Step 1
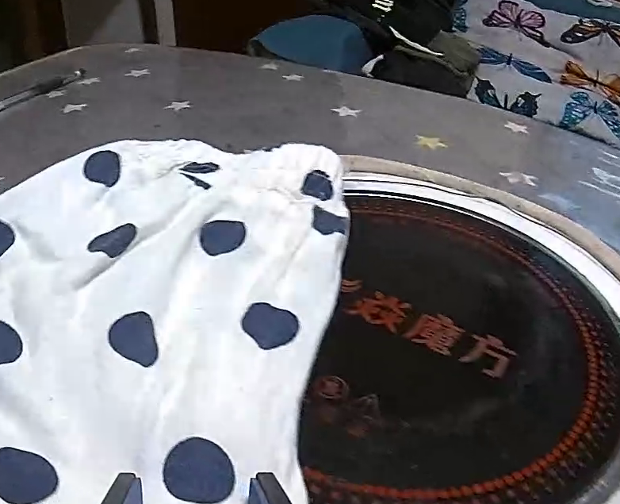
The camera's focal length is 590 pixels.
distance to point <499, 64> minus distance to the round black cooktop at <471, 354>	56 inches
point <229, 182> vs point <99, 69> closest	point <229, 182>
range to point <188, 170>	10 inches
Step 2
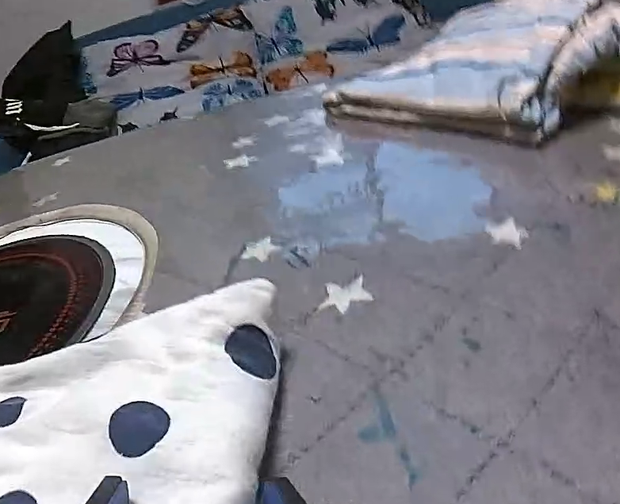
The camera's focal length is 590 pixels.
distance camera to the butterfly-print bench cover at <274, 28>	72 inches
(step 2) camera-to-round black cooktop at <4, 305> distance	13 inches
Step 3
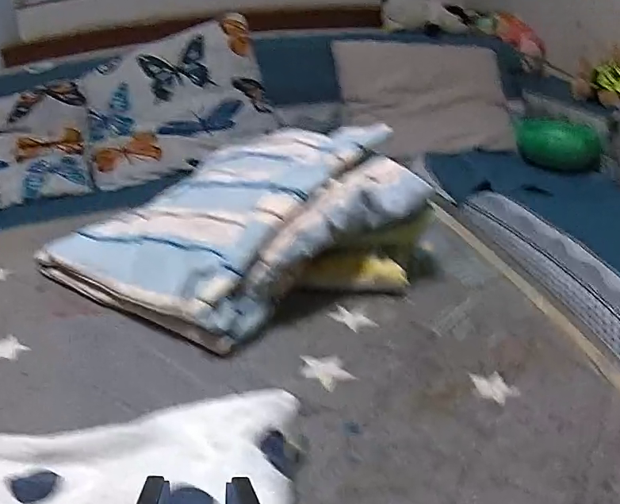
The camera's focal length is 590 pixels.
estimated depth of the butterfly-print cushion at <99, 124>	68 inches
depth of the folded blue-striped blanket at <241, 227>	13 inches
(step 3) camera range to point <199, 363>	12 inches
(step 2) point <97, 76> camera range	74 inches
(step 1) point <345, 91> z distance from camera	21 inches
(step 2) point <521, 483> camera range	6 inches
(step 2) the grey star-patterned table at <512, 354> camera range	8 inches
